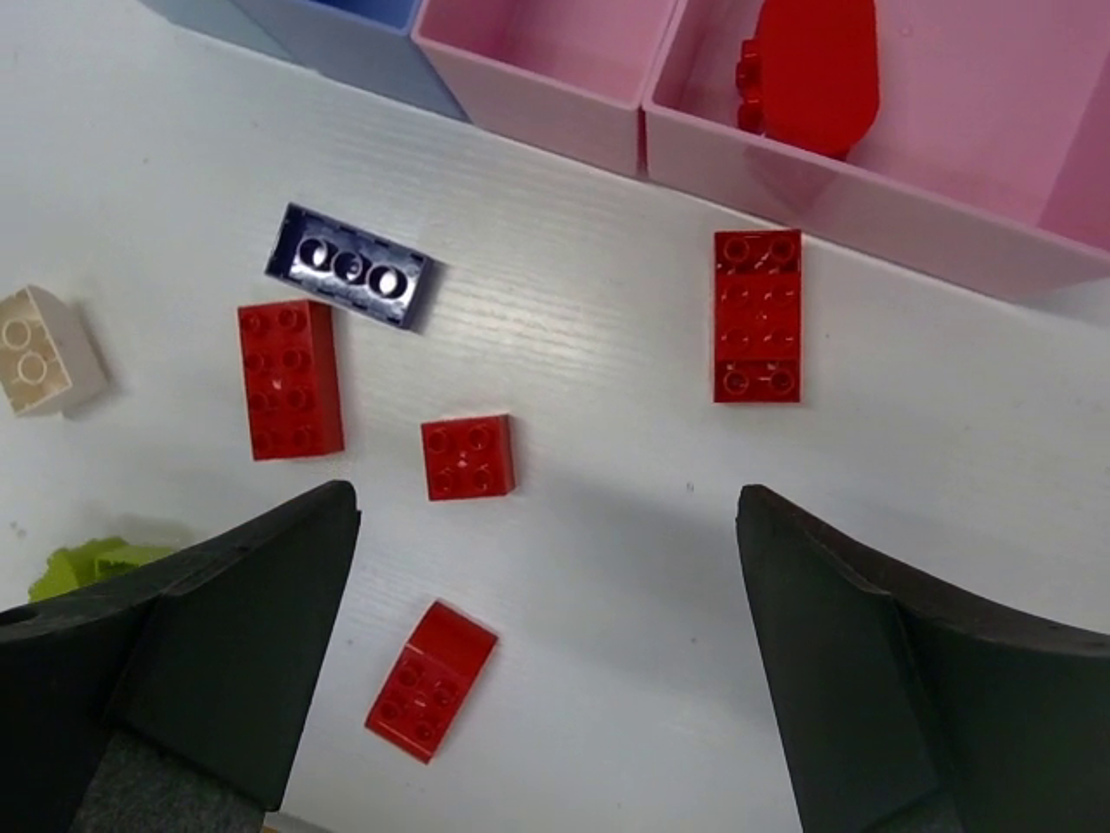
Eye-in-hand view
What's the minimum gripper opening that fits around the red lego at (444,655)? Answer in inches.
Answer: 1.2 in
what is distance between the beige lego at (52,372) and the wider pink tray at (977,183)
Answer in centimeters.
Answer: 37.7 cm
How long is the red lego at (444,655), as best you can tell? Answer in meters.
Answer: 0.057 m
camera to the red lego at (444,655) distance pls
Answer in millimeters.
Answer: 271 mm
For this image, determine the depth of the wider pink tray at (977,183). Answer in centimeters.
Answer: 25.2 cm
